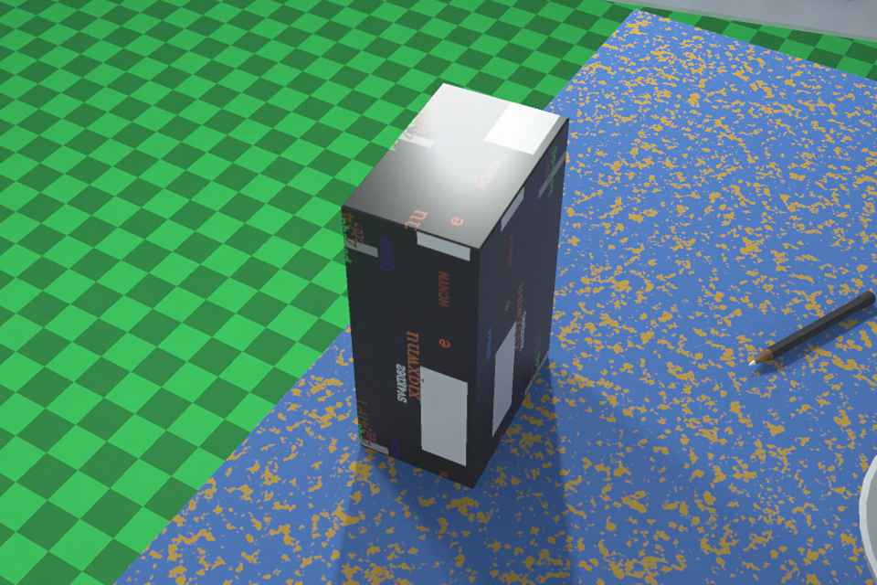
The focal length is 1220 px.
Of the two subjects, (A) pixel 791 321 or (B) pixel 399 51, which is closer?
(A) pixel 791 321

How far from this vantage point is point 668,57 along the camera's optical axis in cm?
85.8

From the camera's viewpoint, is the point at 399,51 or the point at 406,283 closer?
the point at 406,283

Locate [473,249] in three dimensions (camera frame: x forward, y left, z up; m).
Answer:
(0.484, -0.014, 0.017)

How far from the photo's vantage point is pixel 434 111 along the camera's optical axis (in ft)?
1.796

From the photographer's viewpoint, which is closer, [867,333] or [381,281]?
[381,281]

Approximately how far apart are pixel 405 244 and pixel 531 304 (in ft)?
0.350

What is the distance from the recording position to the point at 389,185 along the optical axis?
51.1cm

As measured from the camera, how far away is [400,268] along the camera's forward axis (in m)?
0.511

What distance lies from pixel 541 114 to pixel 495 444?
0.168 meters

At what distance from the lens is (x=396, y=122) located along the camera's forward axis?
1.826 metres

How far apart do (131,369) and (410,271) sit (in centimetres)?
103.8

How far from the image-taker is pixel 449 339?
0.527 meters

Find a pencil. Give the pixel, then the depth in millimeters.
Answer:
(816, 327), 660 millimeters

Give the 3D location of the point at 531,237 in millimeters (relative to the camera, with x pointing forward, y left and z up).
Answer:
(547, -42, 25)

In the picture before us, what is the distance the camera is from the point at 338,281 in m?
1.584

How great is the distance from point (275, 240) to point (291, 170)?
0.492ft

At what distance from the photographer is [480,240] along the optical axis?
48.6 centimetres
